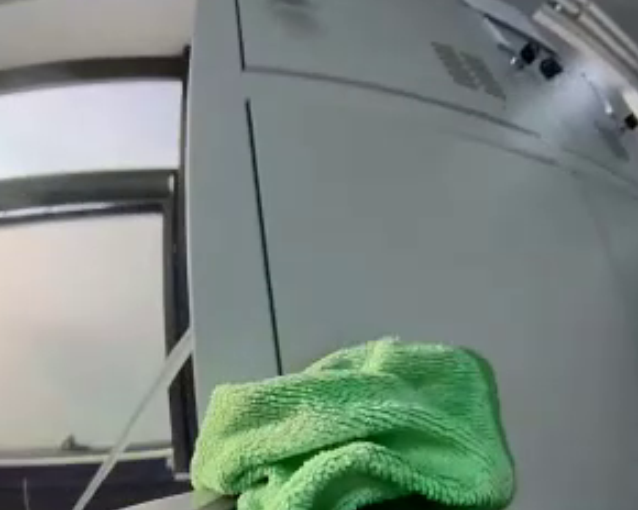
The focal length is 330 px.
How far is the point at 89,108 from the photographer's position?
42.67 inches

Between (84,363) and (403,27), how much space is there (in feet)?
3.406

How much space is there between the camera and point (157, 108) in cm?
116.8

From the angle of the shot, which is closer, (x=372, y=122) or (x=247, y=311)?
(x=247, y=311)

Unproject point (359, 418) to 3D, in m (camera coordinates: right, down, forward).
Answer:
(0.010, 0.039, 0.074)

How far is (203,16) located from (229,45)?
43 mm

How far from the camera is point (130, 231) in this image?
0.946 metres

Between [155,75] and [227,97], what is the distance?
1387mm

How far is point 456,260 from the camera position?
0.555ft

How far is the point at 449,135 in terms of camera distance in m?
0.223

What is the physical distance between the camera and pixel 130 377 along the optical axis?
82.7cm

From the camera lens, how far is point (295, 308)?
0.416 feet

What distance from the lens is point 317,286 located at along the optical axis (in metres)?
0.135

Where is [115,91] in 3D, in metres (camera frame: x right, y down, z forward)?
(-0.781, -0.687, 1.158)

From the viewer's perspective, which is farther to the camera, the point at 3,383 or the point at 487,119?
the point at 3,383

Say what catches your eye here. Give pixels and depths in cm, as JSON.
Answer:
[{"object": "locker door", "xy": [454, 267], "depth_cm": 16.7}]

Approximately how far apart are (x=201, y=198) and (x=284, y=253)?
43 millimetres

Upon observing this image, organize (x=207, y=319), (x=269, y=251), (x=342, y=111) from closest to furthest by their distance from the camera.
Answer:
(x=207, y=319), (x=269, y=251), (x=342, y=111)
